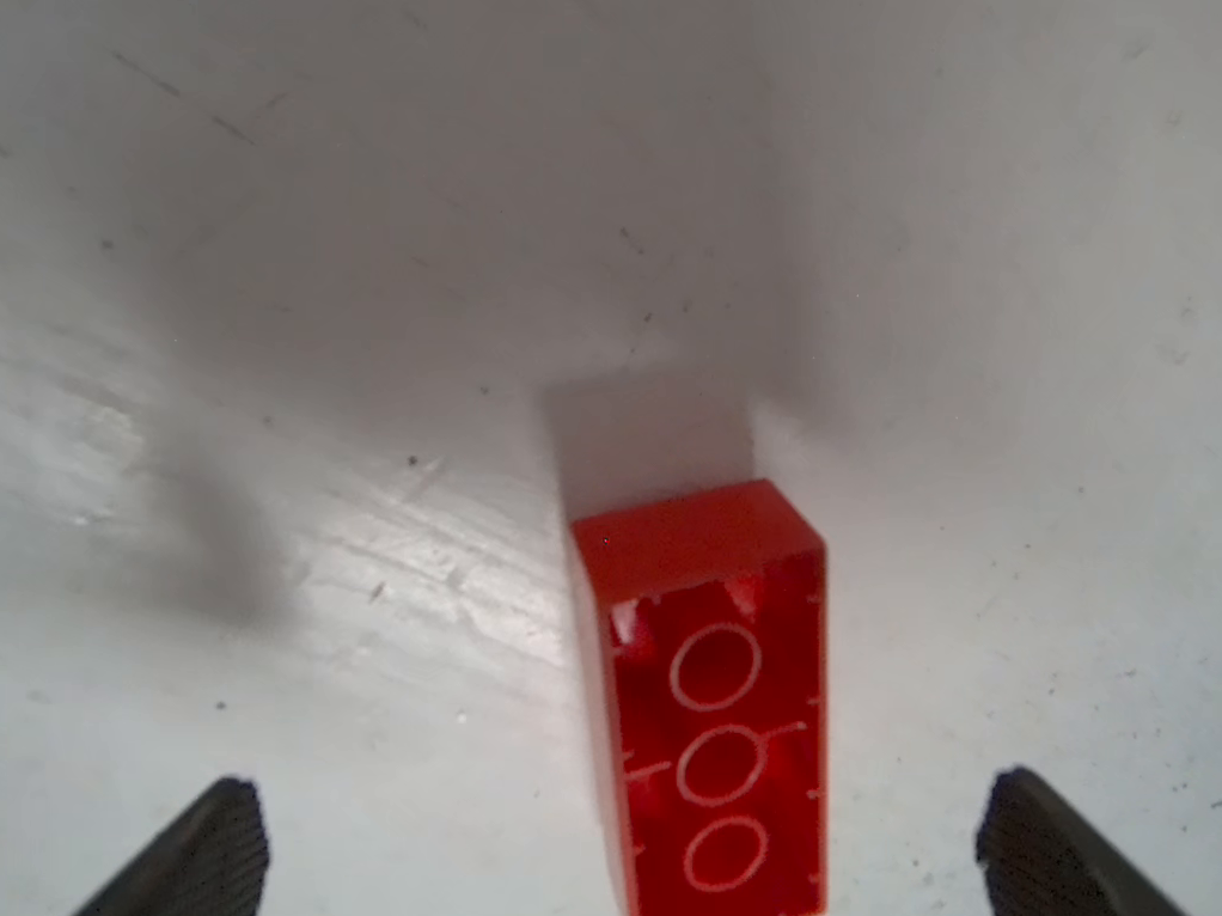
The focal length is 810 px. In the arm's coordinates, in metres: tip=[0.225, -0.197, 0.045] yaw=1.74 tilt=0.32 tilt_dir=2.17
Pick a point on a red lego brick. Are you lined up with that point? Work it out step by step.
Red lego brick: pixel (714, 732)
Where the gripper would land: (552, 622)
Offset right in the picture ≈ 0.018 m
Offset up in the picture ≈ -0.006 m
Picture right, in the arm's axes = (cos(yaw), sin(yaw)) = (cos(1.74), sin(1.74)) = (-0.168, 0.986)
Picture up, in the arm's axes = (-sin(yaw), cos(yaw)) = (-0.986, -0.168)
Move = offset right × picture right + offset up × picture up = 0.018 × (-0.168, 0.986) + (-0.006) × (-0.986, -0.168) = (0.003, 0.019) m
New position = tip + move = (0.225, -0.197) + (0.003, 0.019) = (0.228, -0.178) m
Length of the move = √(0.003² + 0.019²) = 0.019 m
Lined up (within 0.02 m)? 0.019 < 0.02, so yes
